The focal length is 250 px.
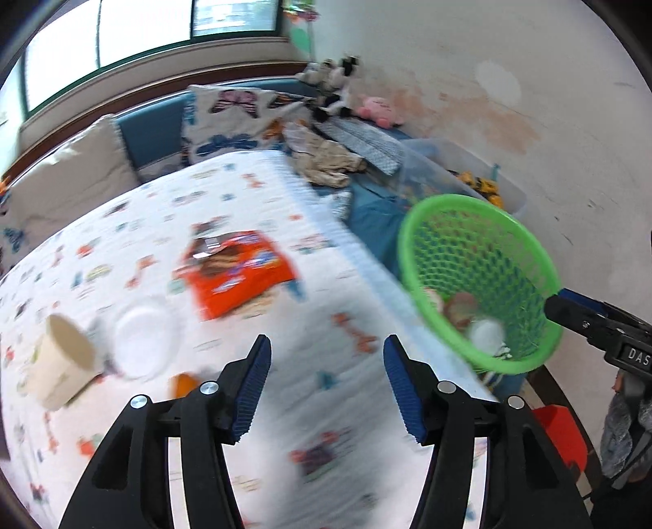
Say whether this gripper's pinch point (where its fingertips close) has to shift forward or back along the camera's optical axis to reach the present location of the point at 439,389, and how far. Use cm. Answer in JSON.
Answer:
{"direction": "back", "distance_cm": 5.9}

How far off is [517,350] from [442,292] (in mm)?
227

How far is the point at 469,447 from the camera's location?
0.151 feet

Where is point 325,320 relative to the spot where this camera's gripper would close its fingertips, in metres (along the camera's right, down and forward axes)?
(0.000, 0.006, 0.104)

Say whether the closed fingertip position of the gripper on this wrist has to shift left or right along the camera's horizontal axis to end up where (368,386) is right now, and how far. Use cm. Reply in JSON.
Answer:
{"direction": "right", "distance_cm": 3.7}

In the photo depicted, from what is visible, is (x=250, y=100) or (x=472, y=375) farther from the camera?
(x=250, y=100)

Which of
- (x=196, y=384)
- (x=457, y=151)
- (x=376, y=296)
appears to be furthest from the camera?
(x=457, y=151)

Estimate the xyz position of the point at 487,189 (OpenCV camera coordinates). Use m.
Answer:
(0.544, -0.293, 0.674)

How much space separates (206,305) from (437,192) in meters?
0.72

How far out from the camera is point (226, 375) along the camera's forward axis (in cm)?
8.1

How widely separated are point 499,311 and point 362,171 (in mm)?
806

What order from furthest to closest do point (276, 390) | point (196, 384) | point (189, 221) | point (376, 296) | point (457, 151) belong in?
1. point (457, 151)
2. point (189, 221)
3. point (376, 296)
4. point (276, 390)
5. point (196, 384)

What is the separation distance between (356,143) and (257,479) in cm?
110.9

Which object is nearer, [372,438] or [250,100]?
[372,438]

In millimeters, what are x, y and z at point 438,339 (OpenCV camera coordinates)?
(114, 63, 229)

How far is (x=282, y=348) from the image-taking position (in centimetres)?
21.3

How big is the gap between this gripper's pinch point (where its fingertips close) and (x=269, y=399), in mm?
95

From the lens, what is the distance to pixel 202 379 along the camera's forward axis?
7.23 inches

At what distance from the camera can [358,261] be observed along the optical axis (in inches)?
11.19

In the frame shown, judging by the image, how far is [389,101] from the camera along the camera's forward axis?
936 mm

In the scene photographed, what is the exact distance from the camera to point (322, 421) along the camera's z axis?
0.579 ft

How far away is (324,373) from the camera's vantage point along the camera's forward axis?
202 millimetres

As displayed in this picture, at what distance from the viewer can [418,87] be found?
2.606 ft

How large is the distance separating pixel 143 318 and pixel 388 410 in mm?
252

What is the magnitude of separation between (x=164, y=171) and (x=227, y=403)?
1.15 m

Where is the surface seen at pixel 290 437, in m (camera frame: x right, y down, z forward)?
(-0.027, 0.125, 0.166)

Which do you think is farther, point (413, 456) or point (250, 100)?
point (250, 100)
